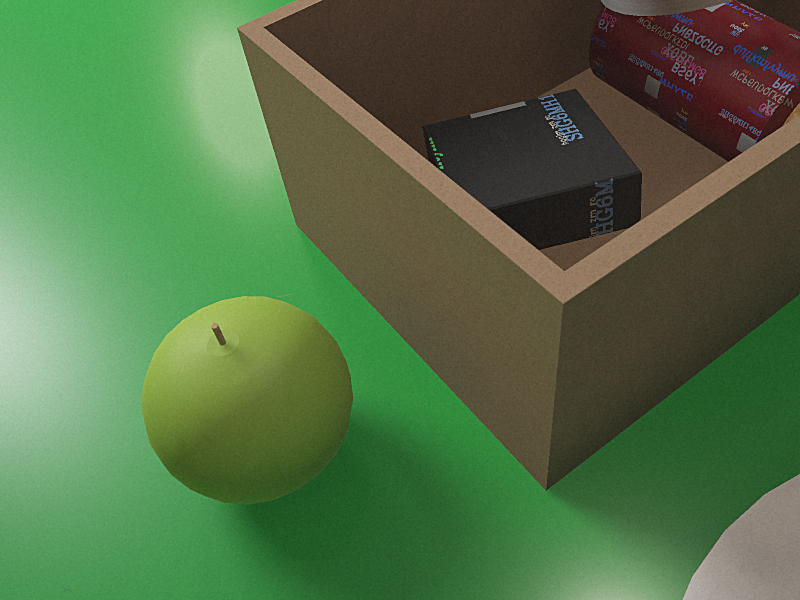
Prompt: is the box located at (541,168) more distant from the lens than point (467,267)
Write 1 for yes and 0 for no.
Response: 1

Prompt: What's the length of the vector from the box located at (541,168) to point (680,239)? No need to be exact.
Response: 95 mm.

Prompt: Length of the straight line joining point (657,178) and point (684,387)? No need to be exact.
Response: 130 mm.

